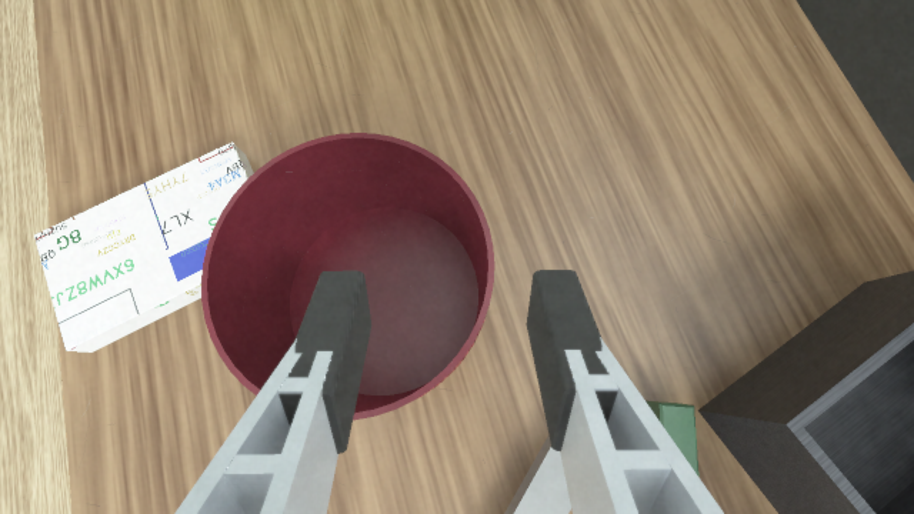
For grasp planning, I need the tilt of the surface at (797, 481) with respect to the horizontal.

About 90 deg.

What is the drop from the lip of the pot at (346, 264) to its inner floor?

About 0.088 metres.

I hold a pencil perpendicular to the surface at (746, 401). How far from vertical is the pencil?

About 90 deg.

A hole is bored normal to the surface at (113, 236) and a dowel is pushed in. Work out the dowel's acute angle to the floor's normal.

About 0 deg.

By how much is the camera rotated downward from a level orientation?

About 75 deg.

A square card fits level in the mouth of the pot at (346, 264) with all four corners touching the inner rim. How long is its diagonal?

About 0.134 metres.

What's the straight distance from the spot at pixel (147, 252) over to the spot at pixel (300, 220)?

About 0.109 metres.

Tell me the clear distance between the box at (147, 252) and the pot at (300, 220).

About 0.009 metres.

